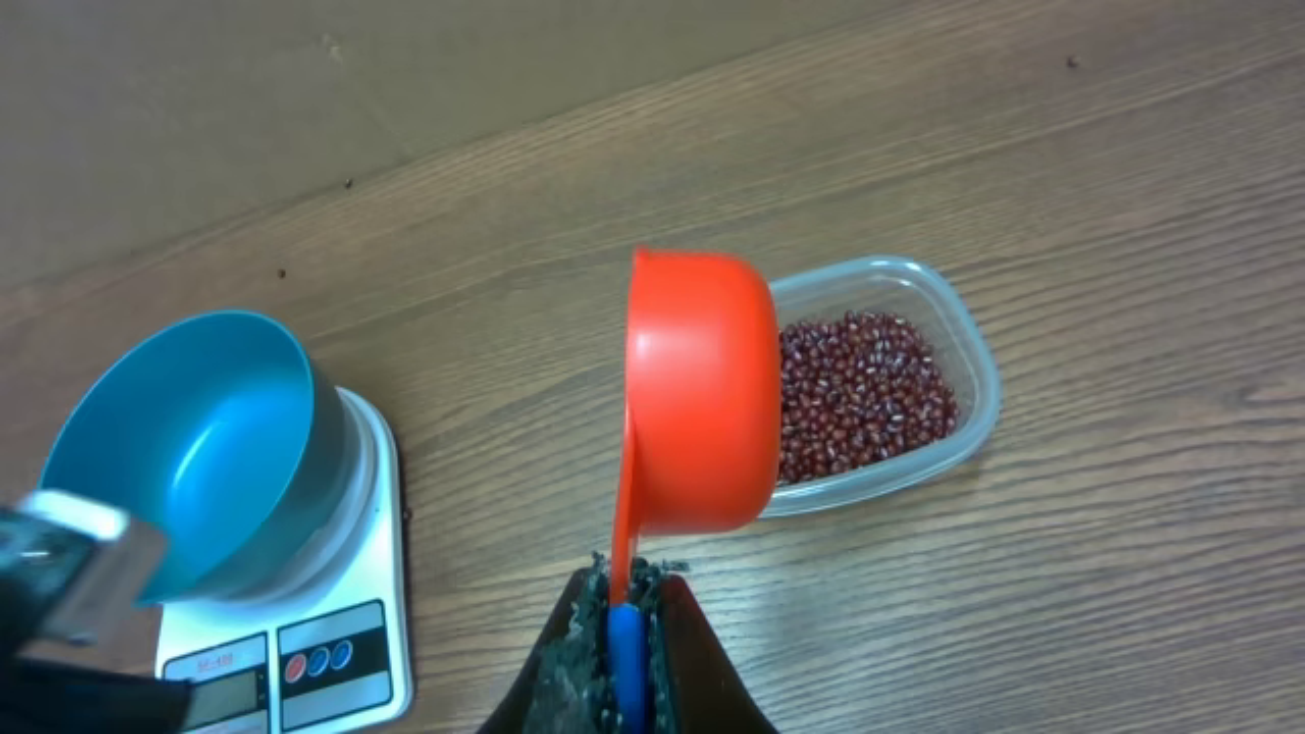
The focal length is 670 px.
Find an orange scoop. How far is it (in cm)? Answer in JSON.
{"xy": [700, 455], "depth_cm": 9.3}
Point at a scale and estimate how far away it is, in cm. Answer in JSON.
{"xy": [288, 651], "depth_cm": 37.4}
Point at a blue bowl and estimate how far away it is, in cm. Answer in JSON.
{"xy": [200, 437], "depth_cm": 42.4}
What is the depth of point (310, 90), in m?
0.505
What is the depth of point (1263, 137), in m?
0.415
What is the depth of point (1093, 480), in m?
0.346
